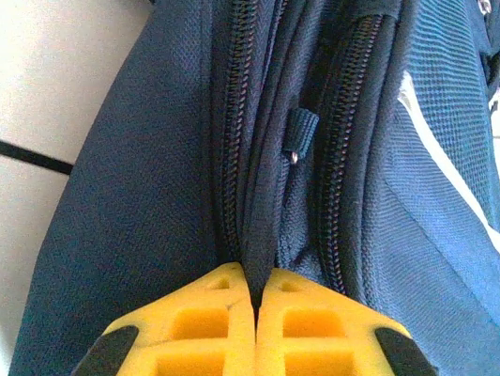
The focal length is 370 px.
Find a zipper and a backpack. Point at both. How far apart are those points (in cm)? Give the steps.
Zipper: pixel (355, 63), depth ≈ 9.4 cm
Backpack: pixel (292, 121), depth ≈ 9.0 cm
Offset in the image plane ≈ 2.2 cm
Depth offset = 9.4 − 9.0 = 0.4 cm
Total distance = √(offset in the image plane² + depth offset²) = √(2.2² + 0.4²) = 2.2 cm
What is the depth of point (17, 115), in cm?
10.6
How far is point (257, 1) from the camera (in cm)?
8.7
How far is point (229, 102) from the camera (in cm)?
8.9
